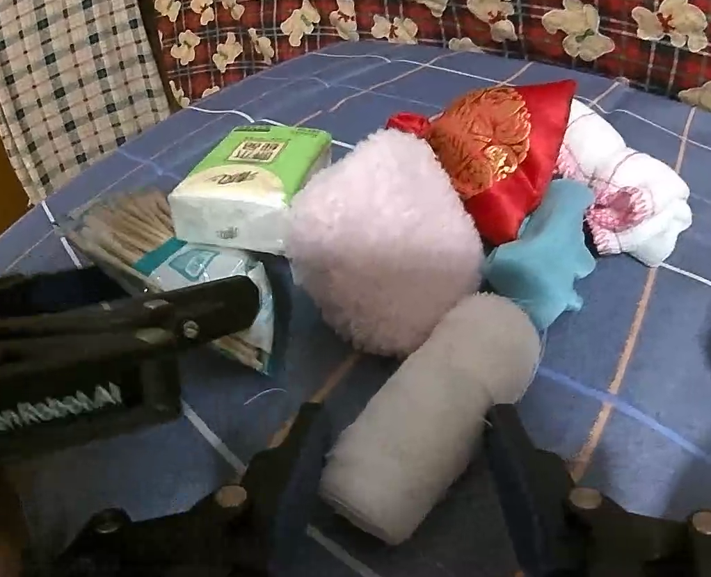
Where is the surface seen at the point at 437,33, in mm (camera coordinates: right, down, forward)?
(92, -320, 457)

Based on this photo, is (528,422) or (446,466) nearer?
(446,466)

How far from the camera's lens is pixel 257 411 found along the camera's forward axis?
0.485ft

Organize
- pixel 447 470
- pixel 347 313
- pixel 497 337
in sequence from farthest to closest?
pixel 347 313 → pixel 497 337 → pixel 447 470

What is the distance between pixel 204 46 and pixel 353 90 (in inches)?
21.01

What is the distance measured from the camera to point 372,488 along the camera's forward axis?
0.10 meters

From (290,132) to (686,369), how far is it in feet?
0.65

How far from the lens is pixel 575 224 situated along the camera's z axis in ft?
0.51

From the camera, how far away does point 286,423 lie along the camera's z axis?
0.14 meters

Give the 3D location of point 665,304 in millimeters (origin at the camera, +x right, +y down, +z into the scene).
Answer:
(136, 6, 153)

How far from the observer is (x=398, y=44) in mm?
488

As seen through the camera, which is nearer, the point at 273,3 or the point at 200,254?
the point at 200,254

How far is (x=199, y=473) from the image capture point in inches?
5.21

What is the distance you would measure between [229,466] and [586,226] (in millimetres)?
177

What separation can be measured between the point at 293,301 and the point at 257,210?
53 millimetres

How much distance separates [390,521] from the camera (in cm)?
9.3

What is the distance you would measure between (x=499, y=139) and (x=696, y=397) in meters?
0.14

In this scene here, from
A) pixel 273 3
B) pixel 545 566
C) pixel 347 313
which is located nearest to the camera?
pixel 545 566

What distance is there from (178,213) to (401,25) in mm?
476

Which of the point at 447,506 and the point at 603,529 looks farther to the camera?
the point at 447,506

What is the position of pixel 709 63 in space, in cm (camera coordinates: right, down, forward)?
(32.2, -22.0, 25.5)

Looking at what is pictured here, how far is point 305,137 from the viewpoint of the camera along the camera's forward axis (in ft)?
0.59

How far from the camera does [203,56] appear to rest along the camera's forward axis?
0.71 metres
